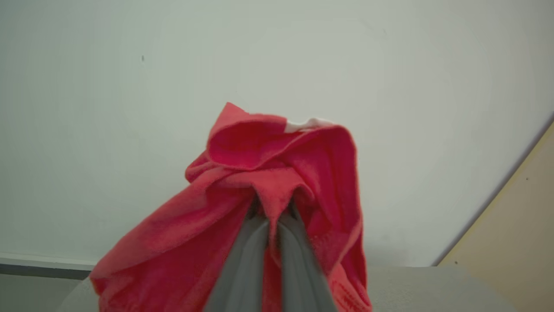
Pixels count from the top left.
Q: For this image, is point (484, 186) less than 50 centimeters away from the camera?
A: no
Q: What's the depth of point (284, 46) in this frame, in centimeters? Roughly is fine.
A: It's about 40 centimeters away.
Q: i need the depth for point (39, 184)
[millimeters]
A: 408 millimeters, roughly.
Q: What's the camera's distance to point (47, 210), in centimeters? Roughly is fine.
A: 43 centimeters, roughly.
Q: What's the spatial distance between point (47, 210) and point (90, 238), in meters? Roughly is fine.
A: Best guess: 0.10 meters.
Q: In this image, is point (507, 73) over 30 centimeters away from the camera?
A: yes
